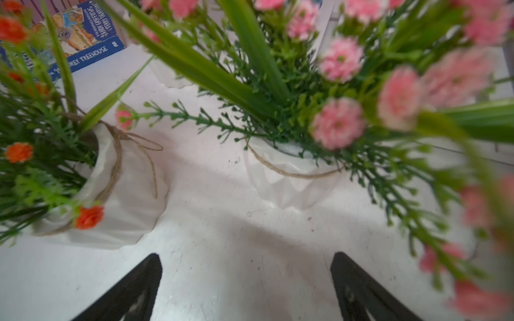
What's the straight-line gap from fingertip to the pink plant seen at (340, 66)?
The pink plant seen at (340, 66) is 9.1 cm away.
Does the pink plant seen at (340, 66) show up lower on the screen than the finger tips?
No.
